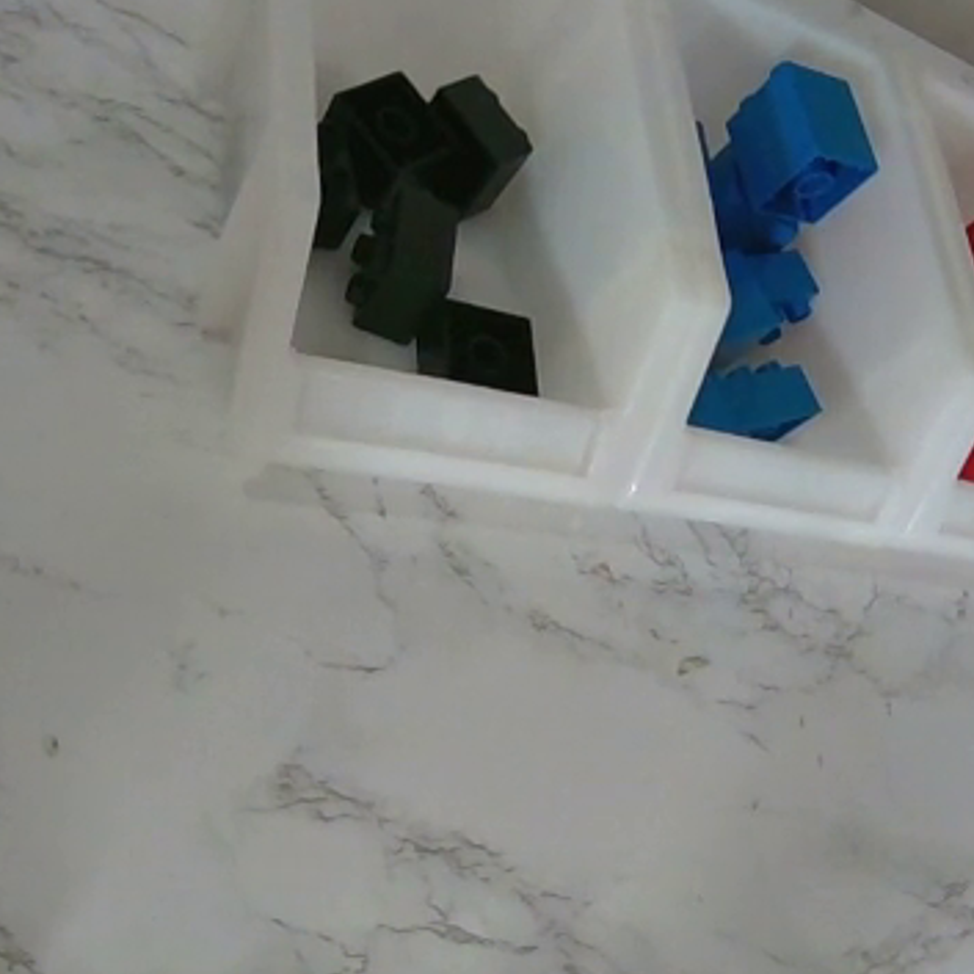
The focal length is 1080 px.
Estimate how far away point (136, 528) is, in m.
0.283
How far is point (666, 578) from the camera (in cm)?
36.7
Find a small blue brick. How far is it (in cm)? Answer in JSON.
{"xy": [798, 133], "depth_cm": 36.2}
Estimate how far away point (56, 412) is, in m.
0.283
